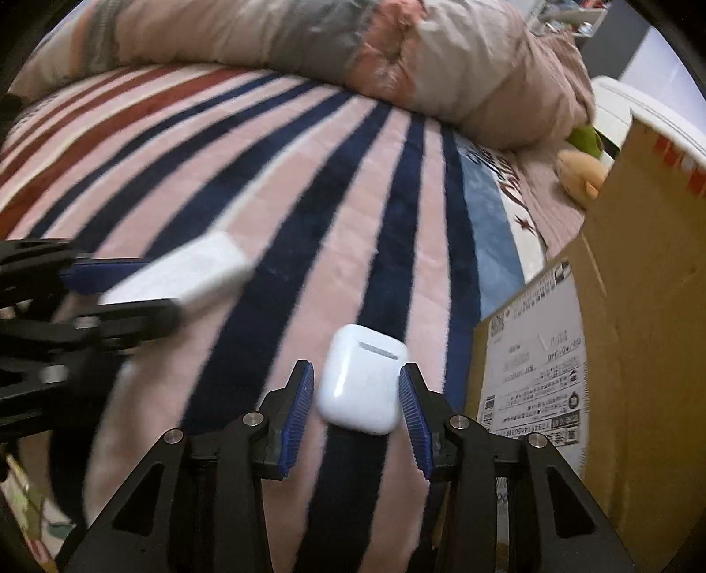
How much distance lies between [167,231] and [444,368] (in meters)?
0.194

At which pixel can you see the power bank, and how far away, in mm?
(185, 273), 117 mm

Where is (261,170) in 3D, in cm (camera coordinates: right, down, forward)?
(-7.4, -10.7, 19.5)

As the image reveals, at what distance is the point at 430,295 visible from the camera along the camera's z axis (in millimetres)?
182

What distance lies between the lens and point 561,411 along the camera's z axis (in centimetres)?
7.5

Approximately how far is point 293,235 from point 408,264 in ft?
0.271

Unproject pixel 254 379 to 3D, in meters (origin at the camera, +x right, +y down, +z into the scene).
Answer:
(-0.046, 0.037, 0.118)

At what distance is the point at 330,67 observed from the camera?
35.2cm

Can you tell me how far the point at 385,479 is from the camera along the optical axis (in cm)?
11.2

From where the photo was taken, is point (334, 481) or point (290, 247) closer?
point (334, 481)

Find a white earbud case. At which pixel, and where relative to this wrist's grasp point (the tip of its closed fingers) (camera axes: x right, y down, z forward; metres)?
[362, 384], offset (0.004, 0.001, -0.009)

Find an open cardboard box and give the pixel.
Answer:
(640, 265)

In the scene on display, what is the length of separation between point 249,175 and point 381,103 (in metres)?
0.370

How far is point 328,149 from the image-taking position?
0.800 ft

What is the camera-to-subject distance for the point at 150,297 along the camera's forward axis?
0.341 feet

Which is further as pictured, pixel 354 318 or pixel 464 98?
pixel 464 98

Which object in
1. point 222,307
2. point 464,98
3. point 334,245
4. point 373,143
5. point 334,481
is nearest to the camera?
point 334,481

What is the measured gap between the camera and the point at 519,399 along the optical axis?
10.4cm

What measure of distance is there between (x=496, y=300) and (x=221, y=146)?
277 mm

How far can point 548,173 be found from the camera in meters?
0.365
